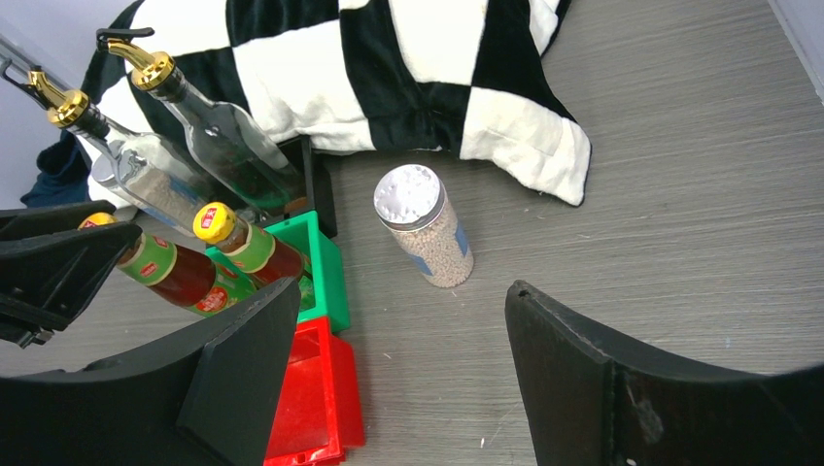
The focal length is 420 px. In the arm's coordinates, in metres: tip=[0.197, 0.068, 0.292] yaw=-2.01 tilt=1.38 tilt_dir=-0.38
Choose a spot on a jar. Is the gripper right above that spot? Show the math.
Jar: at (413, 206)
Spot straight below the gripper: (498, 396)
Gap right in the picture: about -0.035 m
Gap up in the picture: about 0.124 m
Picture right, in the arm's axes = (cos(yaw), sin(yaw)) = (cos(-2.01), sin(-2.01)) = (-0.425, -0.905)
Picture up, in the arm's axes = (-sin(yaw), cos(yaw)) = (0.905, -0.425)
Move = gap right * picture right + gap up * picture up = -0.035 * (-0.425, -0.905) + 0.124 * (0.905, -0.425) = (0.127, -0.021) m
Target = tip + move = (0.197, 0.068) + (0.127, -0.021) = (0.324, 0.047) m
Distance to move = sqrt(0.127^2 + (-0.021)^2) = 0.129 m
Lined up (within 0.02 m)? 0.129 >= 0.02, so no
